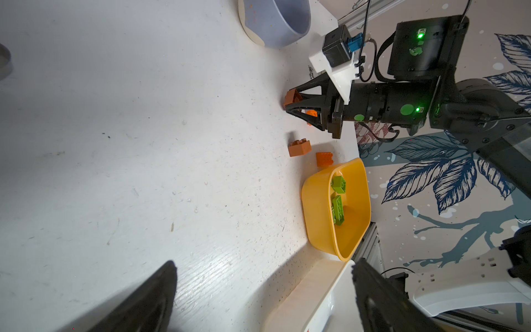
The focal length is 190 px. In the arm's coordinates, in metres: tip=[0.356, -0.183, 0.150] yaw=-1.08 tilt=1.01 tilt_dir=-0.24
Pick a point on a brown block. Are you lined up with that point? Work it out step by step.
Brown block: pixel (299, 148)
Spot straight below the gripper: (161, 239)
Error right in the picture ≈ 0.211 m
Error up in the picture ≈ 0.126 m
Picture right, in the arm's axes = (cos(yaw), sin(yaw)) = (cos(-1.08), sin(-1.08)) = (0.471, -0.882)
Picture up, in the arm's axes = (-sin(yaw), cos(yaw)) = (0.882, 0.471)
Move = error right × picture right + error up × picture up = 0.211 × (0.471, -0.882) + 0.126 × (0.882, 0.471) = (0.211, -0.127) m
Goal = tip + move = (0.356, -0.183) + (0.211, -0.127) = (0.567, -0.310) m
Distance to move = √(0.211² + (-0.127)²) = 0.246 m
Lined up (within 0.02 m)? 0.246 ≥ 0.02, so no
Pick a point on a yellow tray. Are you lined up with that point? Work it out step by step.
Yellow tray: pixel (318, 197)
Spot straight below the gripper: (161, 239)
Error right in the picture ≈ 0.242 m
Error up in the picture ≈ 0.043 m
Picture right, in the arm's axes = (cos(yaw), sin(yaw)) = (cos(-1.08), sin(-1.08)) = (0.471, -0.882)
Picture up, in the arm's axes = (-sin(yaw), cos(yaw)) = (0.882, 0.471)
Move = error right × picture right + error up × picture up = 0.242 × (0.471, -0.882) + 0.043 × (0.882, 0.471) = (0.152, -0.193) m
Goal = tip + move = (0.356, -0.183) + (0.152, -0.193) = (0.508, -0.376) m
Distance to move = √(0.152² + (-0.193)²) = 0.246 m
Lined up (within 0.02 m)? 0.246 ≥ 0.02, so no
